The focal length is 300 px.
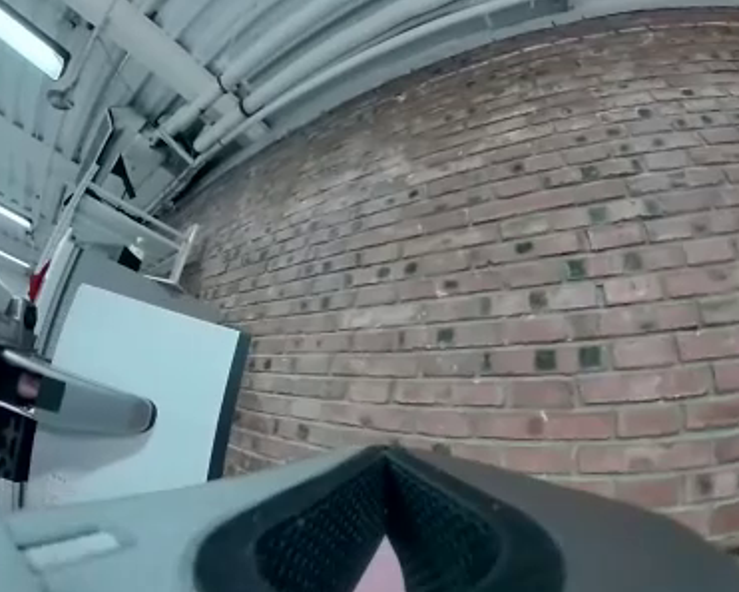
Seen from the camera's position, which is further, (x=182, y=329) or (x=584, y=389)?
(x=584, y=389)

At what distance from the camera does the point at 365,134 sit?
1076 millimetres

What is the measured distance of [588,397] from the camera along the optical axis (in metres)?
0.431

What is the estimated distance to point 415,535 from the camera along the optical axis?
82mm

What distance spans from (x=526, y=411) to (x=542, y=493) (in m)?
0.499

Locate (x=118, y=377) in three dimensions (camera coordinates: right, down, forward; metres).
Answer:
(-0.174, 0.056, 0.172)

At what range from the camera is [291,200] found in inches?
45.79

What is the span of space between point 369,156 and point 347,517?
107.7 cm

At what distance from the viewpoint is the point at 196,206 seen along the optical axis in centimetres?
185.0

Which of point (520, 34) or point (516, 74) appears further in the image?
point (520, 34)

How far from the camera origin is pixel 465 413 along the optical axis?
53.8 centimetres

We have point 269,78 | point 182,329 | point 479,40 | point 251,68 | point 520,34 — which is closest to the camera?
point 182,329

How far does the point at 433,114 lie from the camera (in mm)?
917

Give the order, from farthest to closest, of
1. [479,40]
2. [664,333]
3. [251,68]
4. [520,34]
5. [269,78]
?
[269,78] → [251,68] → [479,40] → [520,34] → [664,333]

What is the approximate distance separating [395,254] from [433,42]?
1004 millimetres

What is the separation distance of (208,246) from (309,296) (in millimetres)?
908

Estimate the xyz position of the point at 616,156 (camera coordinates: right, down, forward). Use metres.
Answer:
(0.569, -0.328, 0.539)

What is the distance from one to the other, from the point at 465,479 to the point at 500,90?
1.083 metres

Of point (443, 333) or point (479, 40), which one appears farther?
point (479, 40)

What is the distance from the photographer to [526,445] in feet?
1.503

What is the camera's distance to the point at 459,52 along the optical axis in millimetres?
1005

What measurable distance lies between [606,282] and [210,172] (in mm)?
2378

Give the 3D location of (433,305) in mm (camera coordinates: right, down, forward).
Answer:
(142, 22, 661)
